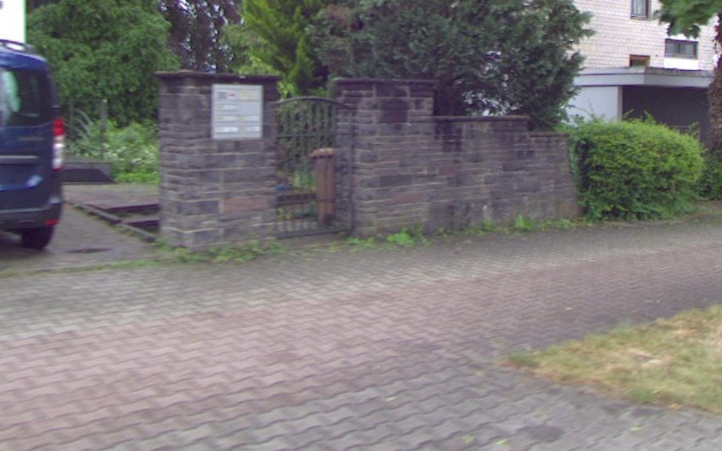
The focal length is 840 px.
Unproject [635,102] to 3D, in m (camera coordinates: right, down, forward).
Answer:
(6.63, -2.86, 20.01)

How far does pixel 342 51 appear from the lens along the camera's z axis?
1207 centimetres

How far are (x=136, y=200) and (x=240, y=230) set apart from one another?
2239mm

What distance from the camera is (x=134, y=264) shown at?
7.22 meters

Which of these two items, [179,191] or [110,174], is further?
[110,174]

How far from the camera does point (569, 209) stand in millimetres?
11567

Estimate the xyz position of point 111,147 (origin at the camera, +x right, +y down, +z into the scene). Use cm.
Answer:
(-383, -116, 1282)

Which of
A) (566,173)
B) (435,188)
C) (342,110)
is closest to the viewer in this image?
(342,110)

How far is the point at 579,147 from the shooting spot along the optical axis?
459 inches

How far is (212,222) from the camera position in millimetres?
7830

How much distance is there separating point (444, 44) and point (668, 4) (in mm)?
5734

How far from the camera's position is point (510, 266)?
781 cm

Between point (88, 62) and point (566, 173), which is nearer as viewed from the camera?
point (566, 173)

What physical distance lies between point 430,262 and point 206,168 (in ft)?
7.35

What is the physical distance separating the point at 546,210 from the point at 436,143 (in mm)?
2302

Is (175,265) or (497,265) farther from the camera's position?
(497,265)

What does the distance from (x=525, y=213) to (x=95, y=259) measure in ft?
18.4

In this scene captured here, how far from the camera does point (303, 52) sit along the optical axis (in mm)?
14146

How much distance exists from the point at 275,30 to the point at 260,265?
23.6ft

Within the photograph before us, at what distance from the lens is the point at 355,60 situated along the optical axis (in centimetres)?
1259

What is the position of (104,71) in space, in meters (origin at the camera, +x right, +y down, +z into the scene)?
(-4.82, -2.78, 15.52)

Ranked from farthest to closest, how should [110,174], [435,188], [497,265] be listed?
[110,174] → [435,188] → [497,265]

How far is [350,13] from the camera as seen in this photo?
41.0ft
